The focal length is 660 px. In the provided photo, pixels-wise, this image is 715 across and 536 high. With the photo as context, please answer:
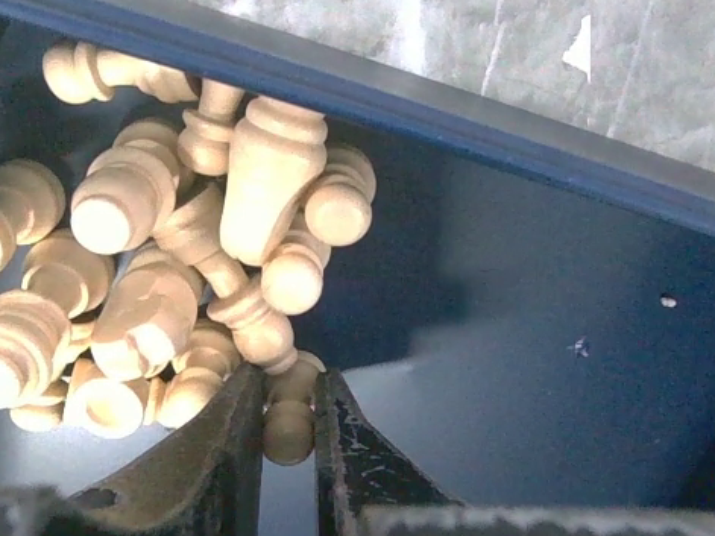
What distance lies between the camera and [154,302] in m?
0.114

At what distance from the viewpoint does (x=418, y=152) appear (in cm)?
13.7

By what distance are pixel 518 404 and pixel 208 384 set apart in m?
0.078

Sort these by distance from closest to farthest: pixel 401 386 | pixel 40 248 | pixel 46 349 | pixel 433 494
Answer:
pixel 433 494 → pixel 46 349 → pixel 40 248 → pixel 401 386

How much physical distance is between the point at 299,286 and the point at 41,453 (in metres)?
0.092

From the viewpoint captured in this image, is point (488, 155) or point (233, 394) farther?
point (233, 394)

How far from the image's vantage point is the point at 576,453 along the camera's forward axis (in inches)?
6.67

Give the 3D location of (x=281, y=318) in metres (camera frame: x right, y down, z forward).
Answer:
(-0.016, 0.010, 0.135)

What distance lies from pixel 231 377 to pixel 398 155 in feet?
0.185

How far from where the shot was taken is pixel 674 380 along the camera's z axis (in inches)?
6.39

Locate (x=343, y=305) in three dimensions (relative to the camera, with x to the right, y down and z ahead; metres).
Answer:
(-0.003, 0.009, 0.150)

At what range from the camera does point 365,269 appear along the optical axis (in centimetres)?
14.6

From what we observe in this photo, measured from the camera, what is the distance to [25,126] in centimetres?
12.8

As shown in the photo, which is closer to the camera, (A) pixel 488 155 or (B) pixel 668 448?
(A) pixel 488 155

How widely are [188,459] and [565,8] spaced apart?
108mm

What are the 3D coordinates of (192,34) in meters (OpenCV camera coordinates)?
(-0.019, -0.027, 0.076)

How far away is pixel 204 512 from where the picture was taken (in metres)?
0.066

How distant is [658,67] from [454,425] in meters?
0.092

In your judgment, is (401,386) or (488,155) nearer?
(488,155)

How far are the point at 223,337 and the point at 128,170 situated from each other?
1.66 inches

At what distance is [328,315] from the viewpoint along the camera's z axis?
5.92 inches

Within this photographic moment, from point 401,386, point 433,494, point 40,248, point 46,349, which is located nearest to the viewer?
point 433,494

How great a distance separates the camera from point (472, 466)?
170 mm
